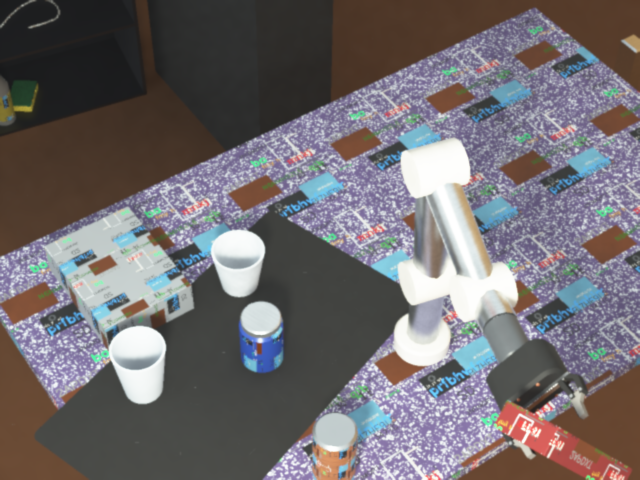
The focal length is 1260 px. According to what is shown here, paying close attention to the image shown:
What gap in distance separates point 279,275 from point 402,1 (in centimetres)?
196.4

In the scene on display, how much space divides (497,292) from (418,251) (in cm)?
15.5

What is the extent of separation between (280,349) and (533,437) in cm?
57.8

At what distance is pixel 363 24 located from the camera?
3871mm

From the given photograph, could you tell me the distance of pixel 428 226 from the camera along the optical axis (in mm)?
1847

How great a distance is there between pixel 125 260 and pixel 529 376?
76.4cm

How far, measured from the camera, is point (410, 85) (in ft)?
8.204

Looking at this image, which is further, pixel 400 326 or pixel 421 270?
pixel 400 326

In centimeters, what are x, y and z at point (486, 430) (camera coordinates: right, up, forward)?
(26.2, -29.9, 198.6)

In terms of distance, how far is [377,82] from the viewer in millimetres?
2505

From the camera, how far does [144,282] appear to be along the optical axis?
208.9 cm

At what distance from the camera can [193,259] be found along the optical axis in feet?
7.235

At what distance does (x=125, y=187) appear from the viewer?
3.420 m

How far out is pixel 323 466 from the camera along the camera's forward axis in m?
1.865

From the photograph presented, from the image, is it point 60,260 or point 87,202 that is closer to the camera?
point 60,260

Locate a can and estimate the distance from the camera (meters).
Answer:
[334, 447], 1.823 meters

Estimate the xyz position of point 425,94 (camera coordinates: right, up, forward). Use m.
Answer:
(0.207, 0.286, 2.484)

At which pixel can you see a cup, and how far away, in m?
[139,356], 2.018 m
